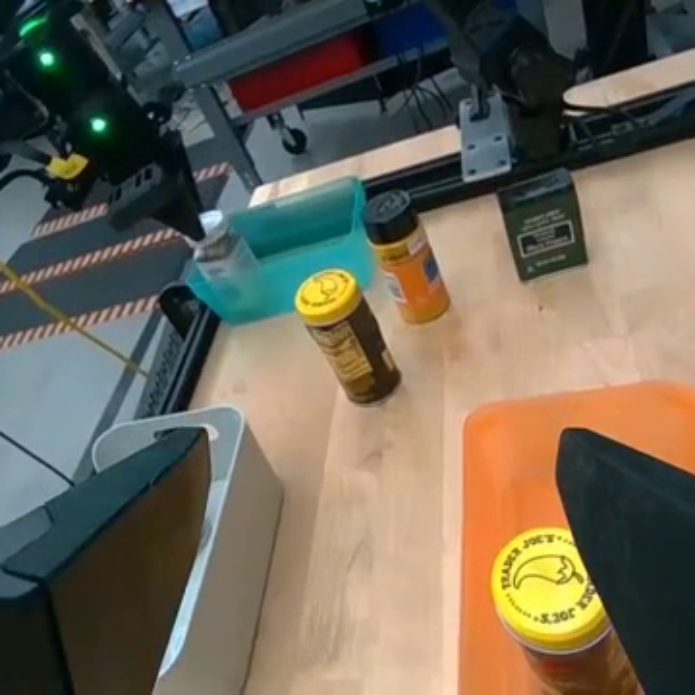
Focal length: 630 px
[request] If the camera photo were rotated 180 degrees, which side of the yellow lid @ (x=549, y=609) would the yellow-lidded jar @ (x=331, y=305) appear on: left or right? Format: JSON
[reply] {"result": "right"}
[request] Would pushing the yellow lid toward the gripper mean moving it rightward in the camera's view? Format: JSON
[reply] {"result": "no"}
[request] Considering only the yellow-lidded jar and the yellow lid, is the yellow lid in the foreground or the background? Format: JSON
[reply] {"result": "the foreground"}
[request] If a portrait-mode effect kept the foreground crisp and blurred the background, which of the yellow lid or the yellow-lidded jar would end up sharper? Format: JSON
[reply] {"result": "the yellow lid"}
